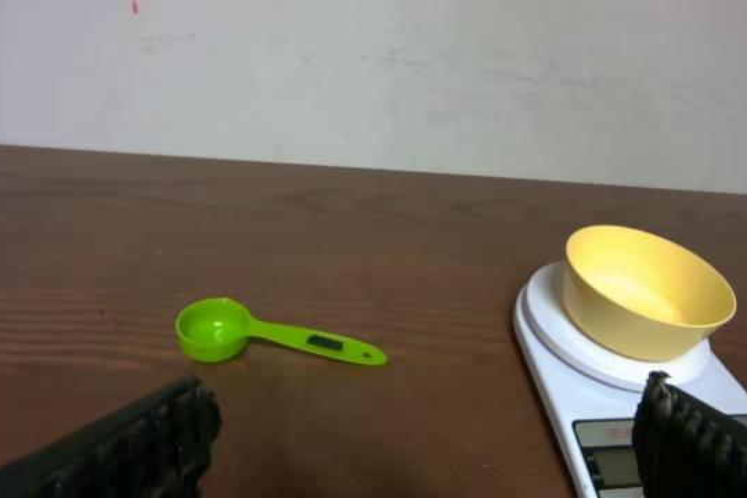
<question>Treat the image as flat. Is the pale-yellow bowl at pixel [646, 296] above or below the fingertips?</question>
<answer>above</answer>
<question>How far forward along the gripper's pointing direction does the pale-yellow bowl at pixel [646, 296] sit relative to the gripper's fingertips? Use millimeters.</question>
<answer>236 millimeters</answer>
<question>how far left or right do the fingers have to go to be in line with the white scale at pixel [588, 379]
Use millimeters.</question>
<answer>right 107 millimeters</answer>
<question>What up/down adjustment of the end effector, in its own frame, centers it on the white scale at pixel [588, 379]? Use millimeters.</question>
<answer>down 140 millimeters</answer>
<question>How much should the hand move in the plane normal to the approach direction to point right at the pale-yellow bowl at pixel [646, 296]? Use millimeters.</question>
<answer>right 174 millimeters, then down 121 millimeters</answer>
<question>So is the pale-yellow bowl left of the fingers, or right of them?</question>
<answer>right</answer>
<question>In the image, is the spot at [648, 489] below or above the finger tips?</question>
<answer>below</answer>
